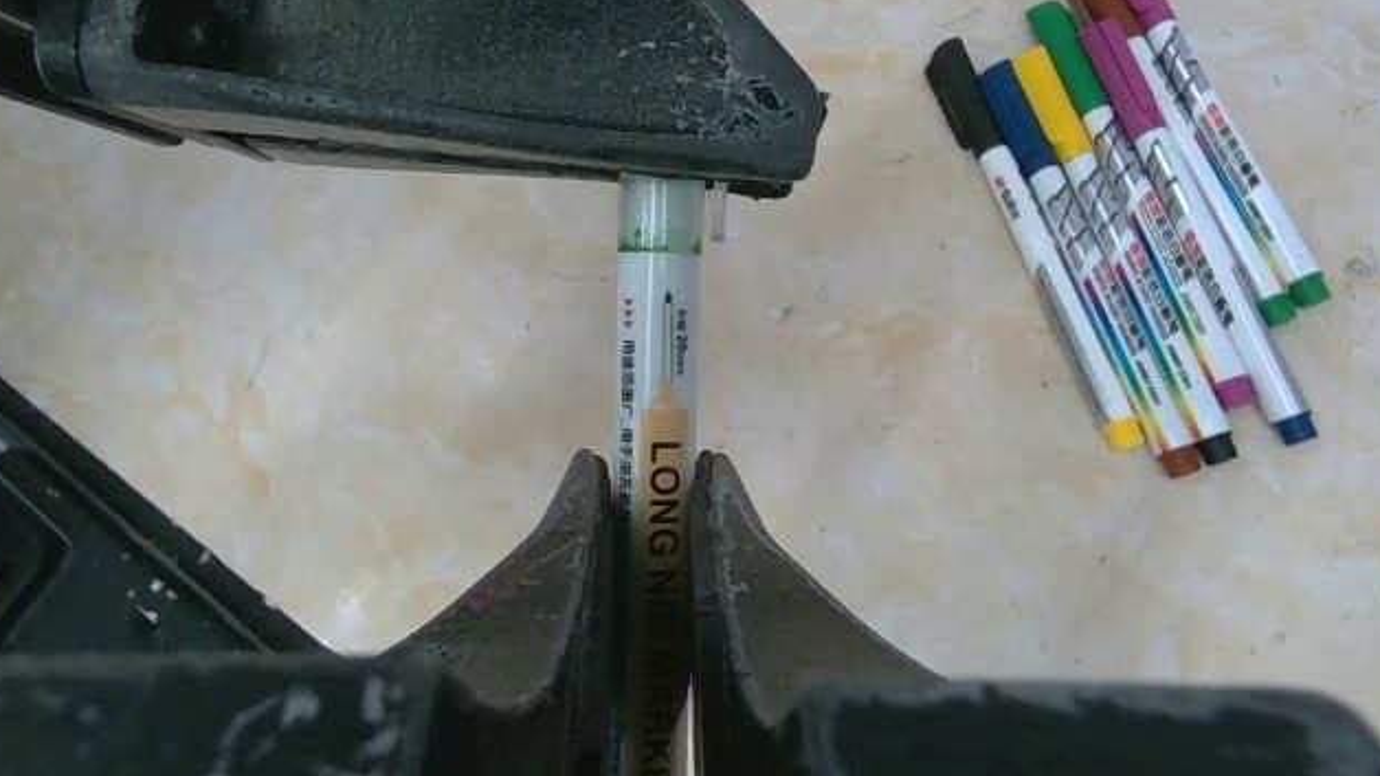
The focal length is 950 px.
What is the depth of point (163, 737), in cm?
3.2
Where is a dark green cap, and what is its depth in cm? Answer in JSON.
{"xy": [1053, 20], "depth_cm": 30.5}
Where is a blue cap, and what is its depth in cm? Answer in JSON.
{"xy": [1007, 102], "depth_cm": 29.8}
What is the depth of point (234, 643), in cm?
30.0
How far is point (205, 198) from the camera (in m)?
0.350
